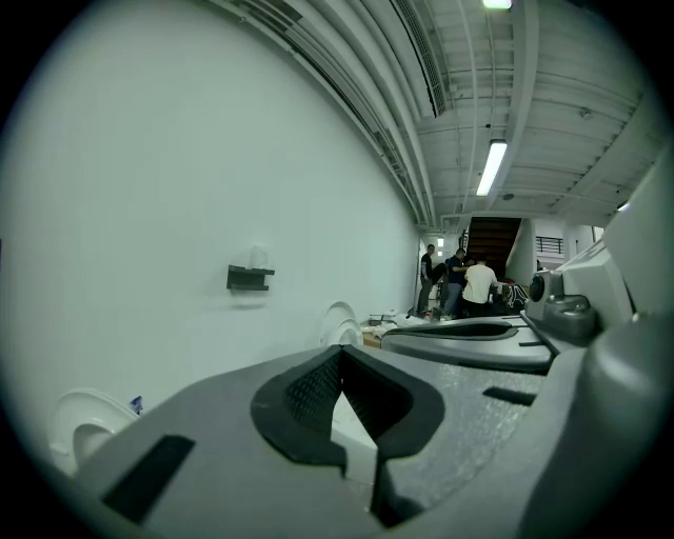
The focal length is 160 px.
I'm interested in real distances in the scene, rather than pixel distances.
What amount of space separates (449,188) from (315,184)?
2958 millimetres

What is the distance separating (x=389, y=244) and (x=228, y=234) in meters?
1.948

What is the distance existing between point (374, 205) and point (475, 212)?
3.010m

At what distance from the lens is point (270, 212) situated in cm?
71.1

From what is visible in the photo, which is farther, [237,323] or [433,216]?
[433,216]

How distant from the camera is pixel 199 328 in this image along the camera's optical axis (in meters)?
0.482

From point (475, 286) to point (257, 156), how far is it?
3.722 meters

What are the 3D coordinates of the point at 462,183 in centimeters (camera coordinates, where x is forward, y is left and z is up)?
(226.7, -228.0, 156.2)

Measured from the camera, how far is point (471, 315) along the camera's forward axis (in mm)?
2754

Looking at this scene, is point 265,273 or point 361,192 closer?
point 265,273

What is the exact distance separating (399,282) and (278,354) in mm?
2422

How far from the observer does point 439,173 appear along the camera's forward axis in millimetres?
2210

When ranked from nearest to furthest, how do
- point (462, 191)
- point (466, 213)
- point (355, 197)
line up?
point (355, 197), point (462, 191), point (466, 213)

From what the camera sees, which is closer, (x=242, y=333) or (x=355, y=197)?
(x=242, y=333)

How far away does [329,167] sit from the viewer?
1.026 metres

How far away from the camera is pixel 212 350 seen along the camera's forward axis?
519mm

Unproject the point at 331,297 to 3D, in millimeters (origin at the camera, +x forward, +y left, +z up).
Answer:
(1156, 52, -212)

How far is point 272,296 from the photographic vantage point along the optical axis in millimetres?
760

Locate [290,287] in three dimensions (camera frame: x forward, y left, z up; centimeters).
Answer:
(84.8, 26.4, -10.6)

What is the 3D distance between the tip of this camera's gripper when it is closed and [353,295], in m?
1.323

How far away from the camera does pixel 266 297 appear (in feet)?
2.413

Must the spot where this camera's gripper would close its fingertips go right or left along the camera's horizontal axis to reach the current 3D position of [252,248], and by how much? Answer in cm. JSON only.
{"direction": "left", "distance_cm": 39.2}

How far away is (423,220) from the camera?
3.599 metres

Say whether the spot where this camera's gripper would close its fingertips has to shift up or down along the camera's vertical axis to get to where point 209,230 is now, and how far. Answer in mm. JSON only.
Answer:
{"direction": "up", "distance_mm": 200}

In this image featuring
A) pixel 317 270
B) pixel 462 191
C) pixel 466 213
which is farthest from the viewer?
pixel 466 213

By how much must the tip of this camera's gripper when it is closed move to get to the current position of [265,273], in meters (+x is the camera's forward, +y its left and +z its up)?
(0.511, 0.306, 0.035)

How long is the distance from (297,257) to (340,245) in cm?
43.0
